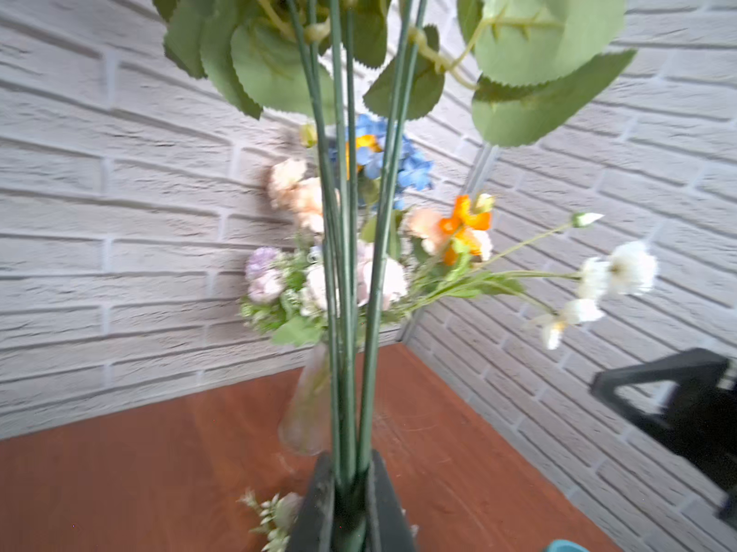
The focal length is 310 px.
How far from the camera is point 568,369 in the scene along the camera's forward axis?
688 millimetres

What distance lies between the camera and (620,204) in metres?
0.63

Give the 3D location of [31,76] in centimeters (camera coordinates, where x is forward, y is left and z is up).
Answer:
(27.1, 30.8, 17.1)

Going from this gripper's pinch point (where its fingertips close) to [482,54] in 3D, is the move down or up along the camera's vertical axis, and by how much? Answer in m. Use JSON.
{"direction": "up", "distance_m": 0.121}

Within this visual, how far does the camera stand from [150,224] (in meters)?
0.39

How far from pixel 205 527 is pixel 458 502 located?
406mm

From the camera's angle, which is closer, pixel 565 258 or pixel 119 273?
pixel 119 273

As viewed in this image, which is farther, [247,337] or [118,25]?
[247,337]

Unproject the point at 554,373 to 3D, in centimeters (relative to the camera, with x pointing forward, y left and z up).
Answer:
(70.5, -40.9, -20.3)

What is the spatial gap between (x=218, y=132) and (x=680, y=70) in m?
0.76

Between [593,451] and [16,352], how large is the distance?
3.217 feet

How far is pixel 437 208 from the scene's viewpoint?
796mm

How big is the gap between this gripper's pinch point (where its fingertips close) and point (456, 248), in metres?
0.35

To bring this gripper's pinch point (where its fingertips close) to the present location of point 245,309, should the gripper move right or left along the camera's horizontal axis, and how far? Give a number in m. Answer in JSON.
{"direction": "left", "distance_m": 0.141}

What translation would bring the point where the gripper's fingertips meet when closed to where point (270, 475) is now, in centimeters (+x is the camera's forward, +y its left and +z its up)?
(35.5, 14.1, -22.6)

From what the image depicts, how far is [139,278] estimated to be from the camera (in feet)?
1.35

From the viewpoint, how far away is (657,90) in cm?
59.3

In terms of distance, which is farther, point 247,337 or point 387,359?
point 387,359

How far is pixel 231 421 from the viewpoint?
49.6 centimetres

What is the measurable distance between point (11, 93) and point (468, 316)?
0.86 m

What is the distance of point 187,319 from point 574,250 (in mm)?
759

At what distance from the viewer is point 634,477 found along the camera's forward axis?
0.61 m

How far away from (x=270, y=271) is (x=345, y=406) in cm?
30.8

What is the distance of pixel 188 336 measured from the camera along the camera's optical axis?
0.50 meters

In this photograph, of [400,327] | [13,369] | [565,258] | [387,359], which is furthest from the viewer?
[400,327]

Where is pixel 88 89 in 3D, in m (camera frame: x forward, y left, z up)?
(0.300, 0.280, 0.174)

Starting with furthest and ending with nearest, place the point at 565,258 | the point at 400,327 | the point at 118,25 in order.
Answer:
the point at 400,327, the point at 565,258, the point at 118,25
